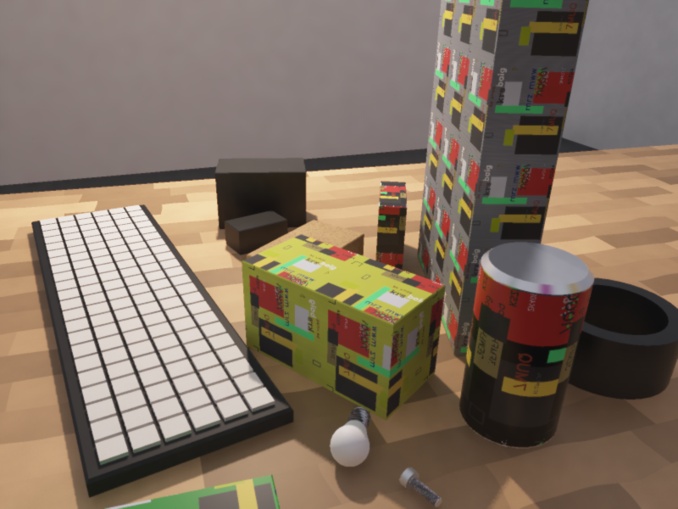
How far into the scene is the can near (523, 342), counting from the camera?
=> 327 mm.
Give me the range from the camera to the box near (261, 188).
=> 662 mm.
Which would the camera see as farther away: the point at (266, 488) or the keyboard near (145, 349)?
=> The keyboard near (145, 349).
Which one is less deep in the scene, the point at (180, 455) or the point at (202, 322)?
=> The point at (180, 455).
